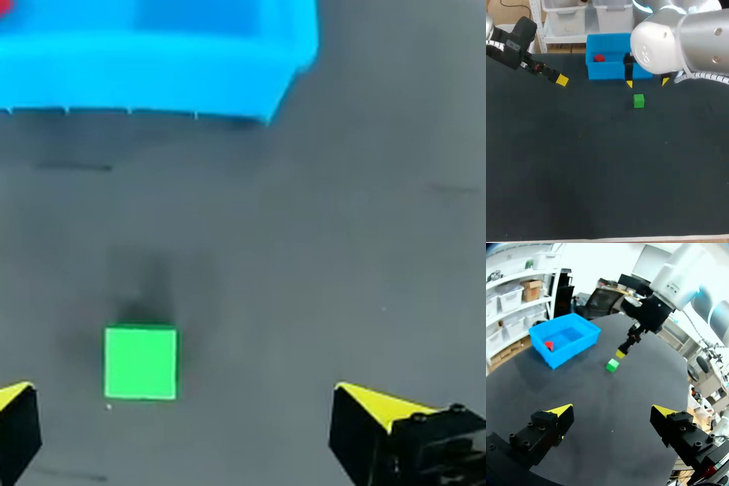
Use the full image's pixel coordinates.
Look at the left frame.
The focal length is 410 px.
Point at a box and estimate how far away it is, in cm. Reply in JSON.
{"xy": [93, 87], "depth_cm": 17.3}
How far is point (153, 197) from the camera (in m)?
0.194
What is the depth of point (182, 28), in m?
0.204
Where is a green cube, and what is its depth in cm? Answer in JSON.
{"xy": [143, 361], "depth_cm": 15.7}
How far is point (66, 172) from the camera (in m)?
0.194
